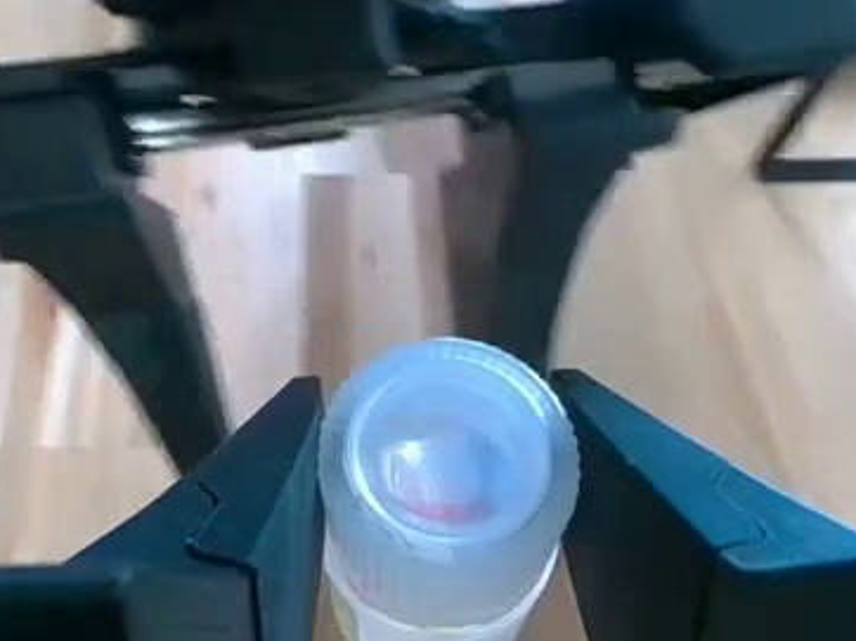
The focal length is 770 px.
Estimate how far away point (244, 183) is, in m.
0.309
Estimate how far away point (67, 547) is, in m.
0.232
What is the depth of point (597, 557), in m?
0.083
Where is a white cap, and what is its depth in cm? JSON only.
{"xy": [448, 448], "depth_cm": 9.2}
